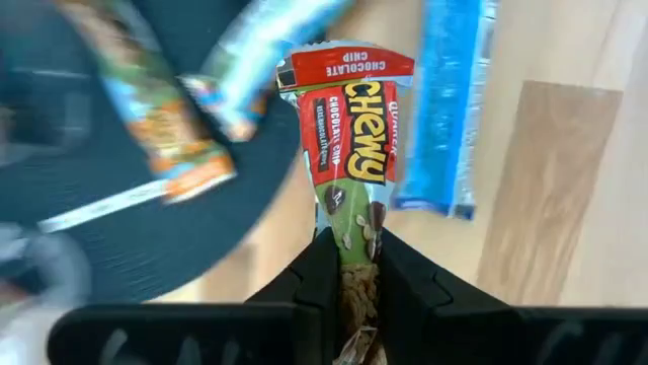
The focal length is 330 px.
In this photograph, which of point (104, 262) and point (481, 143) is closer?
point (481, 143)

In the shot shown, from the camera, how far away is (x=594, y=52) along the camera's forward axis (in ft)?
0.521

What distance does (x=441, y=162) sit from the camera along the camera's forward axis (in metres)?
0.164

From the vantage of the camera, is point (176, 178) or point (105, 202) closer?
point (176, 178)

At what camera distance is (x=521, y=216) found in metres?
0.177

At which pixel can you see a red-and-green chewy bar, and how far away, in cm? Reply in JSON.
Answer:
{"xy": [346, 133], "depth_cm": 8.9}

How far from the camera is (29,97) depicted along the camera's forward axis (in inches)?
8.03

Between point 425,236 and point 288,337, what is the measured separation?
164 millimetres

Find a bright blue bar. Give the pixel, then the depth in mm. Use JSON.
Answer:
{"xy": [442, 105], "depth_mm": 159}

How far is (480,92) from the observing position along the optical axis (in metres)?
0.169

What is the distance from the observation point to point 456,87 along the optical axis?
0.155 meters

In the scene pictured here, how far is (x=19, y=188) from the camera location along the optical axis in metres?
0.218

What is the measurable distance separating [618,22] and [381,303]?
7.06 inches

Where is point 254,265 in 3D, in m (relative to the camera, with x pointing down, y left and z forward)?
(0.049, 0.045, 0.205)

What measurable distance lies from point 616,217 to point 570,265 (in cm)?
3.3

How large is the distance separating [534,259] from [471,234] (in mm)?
37

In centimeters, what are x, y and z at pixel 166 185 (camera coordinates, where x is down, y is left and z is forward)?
(-0.1, 9.2, 18.8)

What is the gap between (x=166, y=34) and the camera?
0.186m
